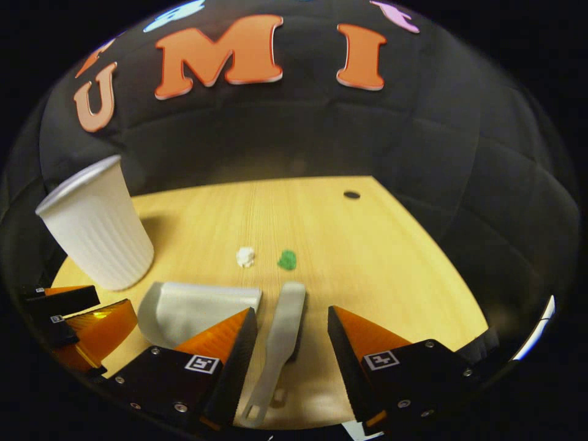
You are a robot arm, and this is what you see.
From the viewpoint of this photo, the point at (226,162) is 20.6 in away.
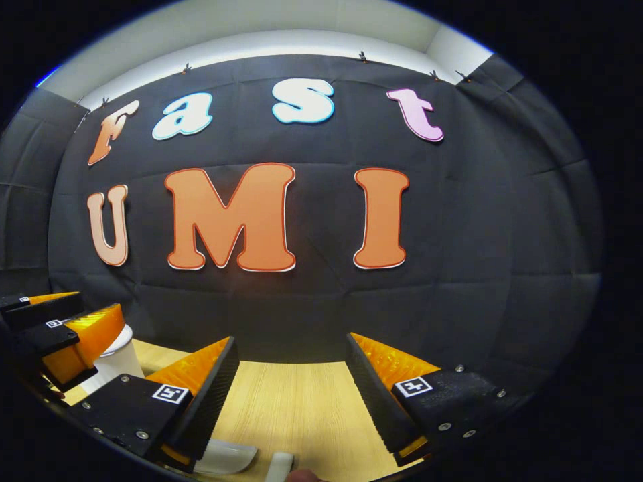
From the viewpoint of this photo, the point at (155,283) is 15.0 in away.
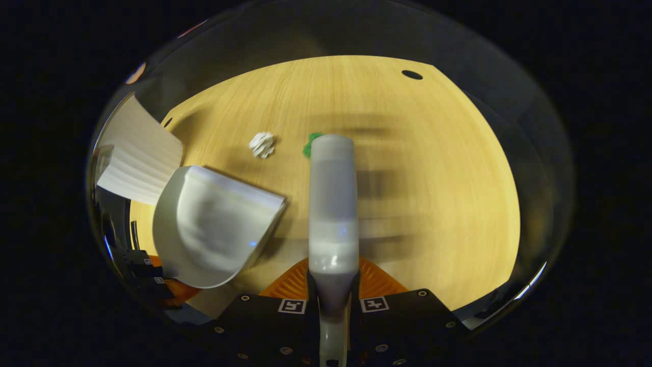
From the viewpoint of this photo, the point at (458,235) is 6.6 in away.
